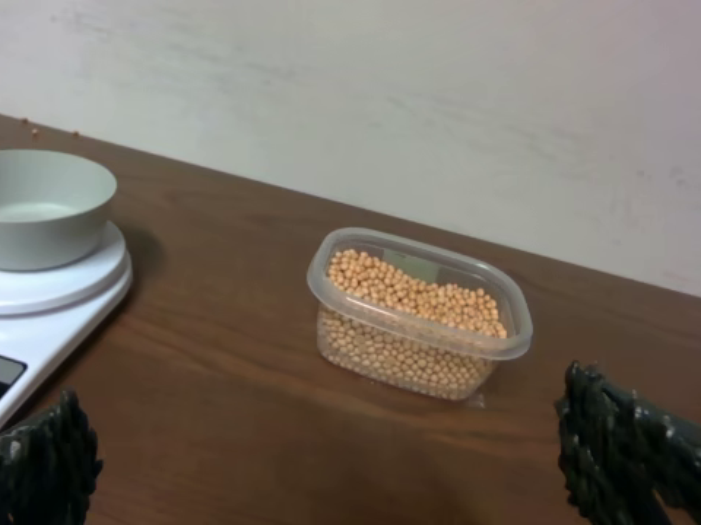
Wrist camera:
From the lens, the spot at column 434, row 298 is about 0.374 m away.
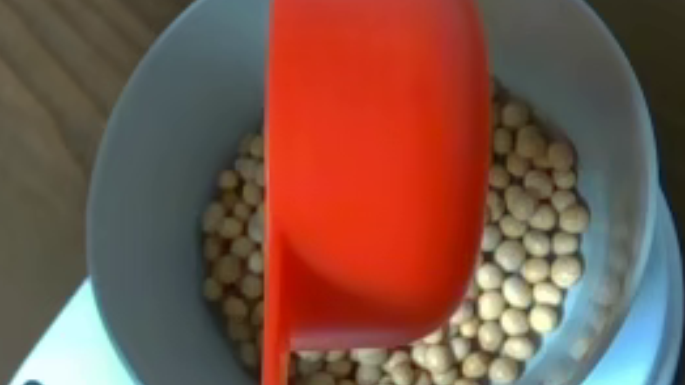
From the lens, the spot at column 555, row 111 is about 0.199 m away.
